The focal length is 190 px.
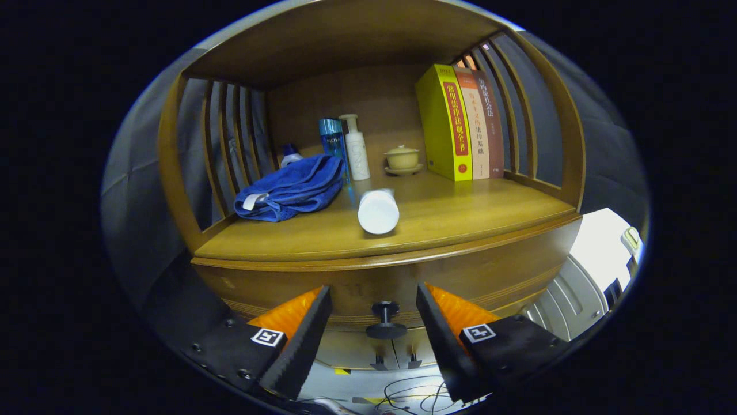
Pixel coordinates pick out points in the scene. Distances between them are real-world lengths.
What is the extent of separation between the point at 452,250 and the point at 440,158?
314 millimetres

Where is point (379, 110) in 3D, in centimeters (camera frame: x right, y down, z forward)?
(1.7, -33.2, 45.1)

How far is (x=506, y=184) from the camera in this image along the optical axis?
30.9cm

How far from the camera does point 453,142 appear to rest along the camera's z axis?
12.60 inches

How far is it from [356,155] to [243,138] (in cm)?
30.7

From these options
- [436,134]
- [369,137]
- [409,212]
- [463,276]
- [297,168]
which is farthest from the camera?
[369,137]

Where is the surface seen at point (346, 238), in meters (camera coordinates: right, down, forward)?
(-0.030, 0.031, 0.211)

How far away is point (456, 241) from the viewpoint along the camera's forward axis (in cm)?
18.0

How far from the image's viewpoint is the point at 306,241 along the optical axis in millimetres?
216

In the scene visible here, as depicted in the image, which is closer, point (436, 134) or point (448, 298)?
point (448, 298)

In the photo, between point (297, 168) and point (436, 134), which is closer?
point (297, 168)

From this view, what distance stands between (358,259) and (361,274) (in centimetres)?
1.7

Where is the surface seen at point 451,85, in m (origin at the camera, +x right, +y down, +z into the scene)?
(0.155, -0.294, 0.260)

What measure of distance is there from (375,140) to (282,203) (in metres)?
0.346

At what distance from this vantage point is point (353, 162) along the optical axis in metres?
0.473

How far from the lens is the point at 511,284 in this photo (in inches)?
7.11

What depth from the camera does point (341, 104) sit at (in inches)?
17.31

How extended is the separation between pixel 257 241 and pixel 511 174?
49.4 cm

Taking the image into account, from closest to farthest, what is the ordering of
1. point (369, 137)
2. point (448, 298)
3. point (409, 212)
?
point (448, 298), point (409, 212), point (369, 137)

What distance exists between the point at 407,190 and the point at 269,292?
0.965ft

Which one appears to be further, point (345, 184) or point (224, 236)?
point (345, 184)

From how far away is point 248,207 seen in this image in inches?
10.39

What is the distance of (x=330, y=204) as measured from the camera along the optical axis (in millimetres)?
322
